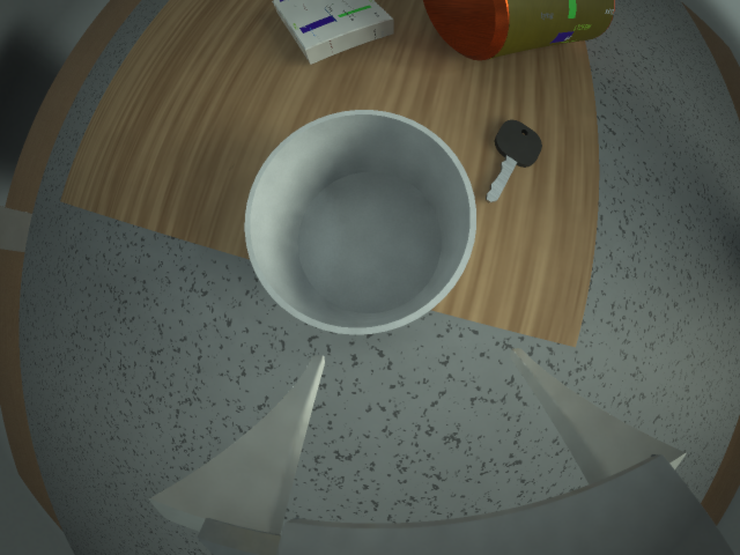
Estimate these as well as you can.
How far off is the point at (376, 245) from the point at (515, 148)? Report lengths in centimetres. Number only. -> 9.0
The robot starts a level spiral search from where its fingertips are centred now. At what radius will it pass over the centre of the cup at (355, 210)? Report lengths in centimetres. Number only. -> 5.4
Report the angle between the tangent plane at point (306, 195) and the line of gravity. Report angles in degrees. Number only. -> 3
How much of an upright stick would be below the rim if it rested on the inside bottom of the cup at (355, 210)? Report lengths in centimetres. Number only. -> 4.7
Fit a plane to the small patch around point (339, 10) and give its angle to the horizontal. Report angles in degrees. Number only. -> 0
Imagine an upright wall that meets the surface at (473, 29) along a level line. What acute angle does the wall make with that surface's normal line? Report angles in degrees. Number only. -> 90
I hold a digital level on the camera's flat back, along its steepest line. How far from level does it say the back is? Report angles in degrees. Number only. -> 5
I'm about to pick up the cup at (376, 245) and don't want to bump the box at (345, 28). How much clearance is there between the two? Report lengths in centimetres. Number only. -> 8.4
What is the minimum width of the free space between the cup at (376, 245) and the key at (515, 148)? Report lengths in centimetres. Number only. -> 2.6
